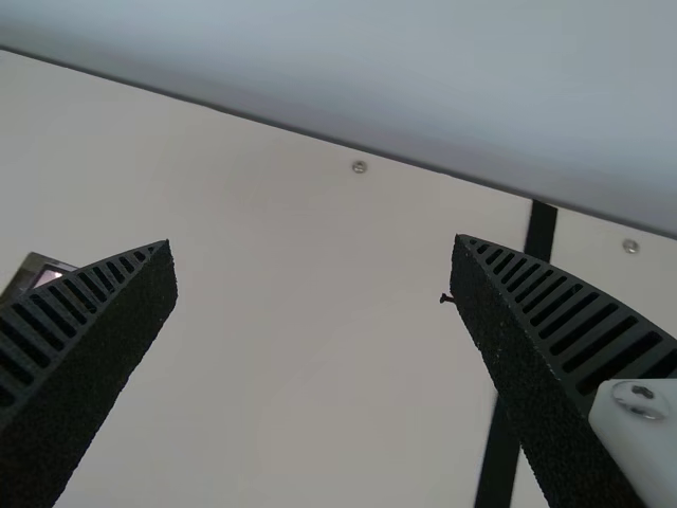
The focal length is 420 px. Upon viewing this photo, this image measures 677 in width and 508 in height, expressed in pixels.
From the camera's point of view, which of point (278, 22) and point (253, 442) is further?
point (278, 22)

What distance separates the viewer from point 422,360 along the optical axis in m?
0.33

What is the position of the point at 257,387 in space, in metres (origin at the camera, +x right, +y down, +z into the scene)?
(-0.064, 0.105, 0.323)

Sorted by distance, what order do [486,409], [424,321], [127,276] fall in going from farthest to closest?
1. [424,321]
2. [486,409]
3. [127,276]

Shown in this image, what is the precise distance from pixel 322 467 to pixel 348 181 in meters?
0.24

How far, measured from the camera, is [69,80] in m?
0.45

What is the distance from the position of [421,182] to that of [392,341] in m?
0.15

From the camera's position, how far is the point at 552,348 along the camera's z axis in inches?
3.00

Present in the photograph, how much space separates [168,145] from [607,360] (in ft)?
1.41

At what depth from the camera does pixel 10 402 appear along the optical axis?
0.209 feet

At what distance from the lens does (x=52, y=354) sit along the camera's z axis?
0.07 metres

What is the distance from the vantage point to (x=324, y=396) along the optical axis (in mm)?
320

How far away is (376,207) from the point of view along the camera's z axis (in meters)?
0.39

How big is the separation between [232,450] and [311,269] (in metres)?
0.15

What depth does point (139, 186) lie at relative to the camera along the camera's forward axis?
0.40 metres

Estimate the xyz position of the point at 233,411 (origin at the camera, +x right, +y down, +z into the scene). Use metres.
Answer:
(-0.081, 0.120, 0.316)

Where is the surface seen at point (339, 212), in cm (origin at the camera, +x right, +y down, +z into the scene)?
(0.0, -3.8, 38.5)

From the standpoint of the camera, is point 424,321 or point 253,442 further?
point 424,321

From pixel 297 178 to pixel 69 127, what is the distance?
0.817 ft

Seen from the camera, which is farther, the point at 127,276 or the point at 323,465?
the point at 323,465

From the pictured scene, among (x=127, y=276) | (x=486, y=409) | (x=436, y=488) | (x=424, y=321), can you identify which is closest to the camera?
(x=127, y=276)

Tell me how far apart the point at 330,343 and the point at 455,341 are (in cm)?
10.1

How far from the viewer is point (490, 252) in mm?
107
